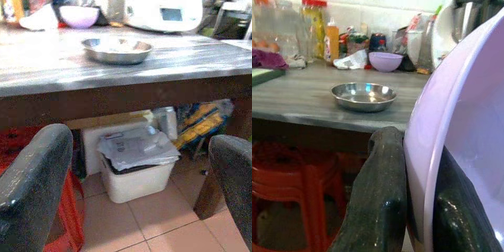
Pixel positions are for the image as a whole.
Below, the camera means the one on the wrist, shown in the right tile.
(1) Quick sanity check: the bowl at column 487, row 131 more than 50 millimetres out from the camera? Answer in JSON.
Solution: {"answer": true}
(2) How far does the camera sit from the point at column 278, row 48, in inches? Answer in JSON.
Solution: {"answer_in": 37.5}
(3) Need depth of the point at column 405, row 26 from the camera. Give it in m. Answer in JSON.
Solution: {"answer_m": 0.982}
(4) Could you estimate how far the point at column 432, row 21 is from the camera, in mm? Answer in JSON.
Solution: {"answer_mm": 943}
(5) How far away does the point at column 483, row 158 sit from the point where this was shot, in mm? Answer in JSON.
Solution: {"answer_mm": 133}
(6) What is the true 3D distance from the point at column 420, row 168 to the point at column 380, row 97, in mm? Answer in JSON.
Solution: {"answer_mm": 480}
